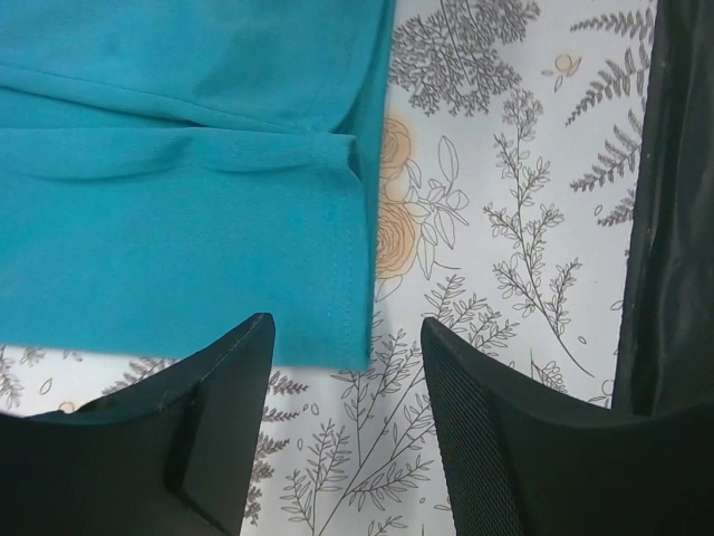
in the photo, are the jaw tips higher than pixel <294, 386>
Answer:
Yes
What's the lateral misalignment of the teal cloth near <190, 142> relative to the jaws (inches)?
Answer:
Left 2.7 inches
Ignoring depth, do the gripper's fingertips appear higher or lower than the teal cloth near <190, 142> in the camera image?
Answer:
Lower
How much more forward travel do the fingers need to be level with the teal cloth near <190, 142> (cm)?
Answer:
About 8.2 centimeters
